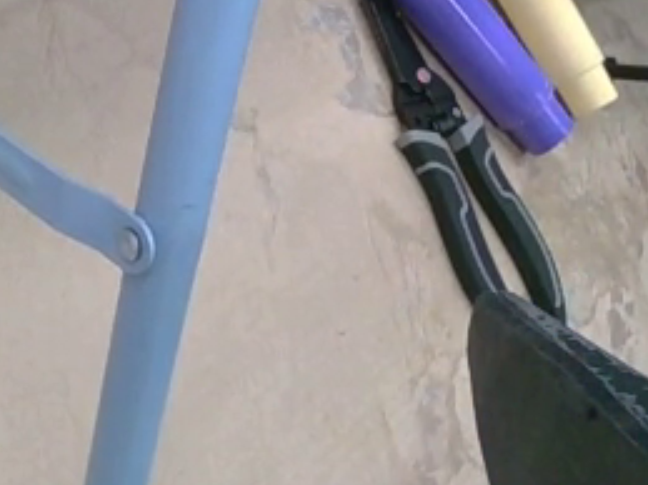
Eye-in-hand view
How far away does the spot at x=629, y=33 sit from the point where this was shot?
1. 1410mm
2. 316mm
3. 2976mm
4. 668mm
4
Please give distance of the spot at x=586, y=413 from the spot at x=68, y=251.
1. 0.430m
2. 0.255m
2
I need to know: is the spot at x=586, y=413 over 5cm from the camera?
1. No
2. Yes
2
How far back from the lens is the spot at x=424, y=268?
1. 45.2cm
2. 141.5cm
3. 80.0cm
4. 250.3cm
1
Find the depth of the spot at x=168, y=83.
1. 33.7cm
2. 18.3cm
2
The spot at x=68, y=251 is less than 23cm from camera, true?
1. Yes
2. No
2
